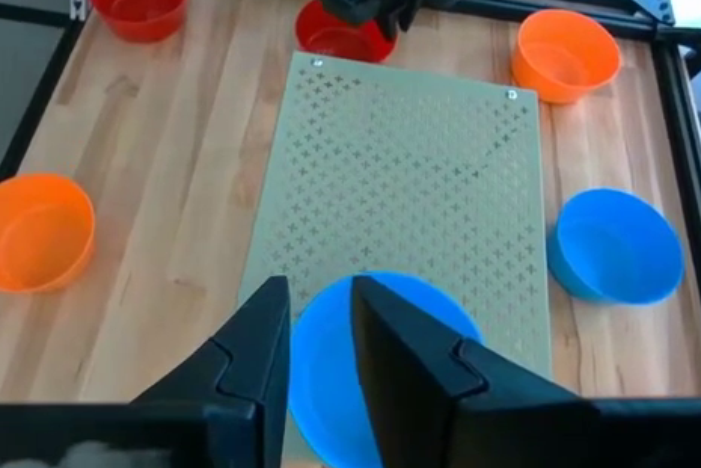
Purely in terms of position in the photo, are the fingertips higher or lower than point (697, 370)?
Higher.

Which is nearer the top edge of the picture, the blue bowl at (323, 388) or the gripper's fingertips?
The gripper's fingertips.

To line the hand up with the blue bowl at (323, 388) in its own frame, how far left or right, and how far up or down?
Right 1.1 cm, down 12.8 cm.

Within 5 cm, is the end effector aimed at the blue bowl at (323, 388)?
no

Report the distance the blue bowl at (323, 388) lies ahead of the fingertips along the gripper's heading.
Roughly 12.7 cm.

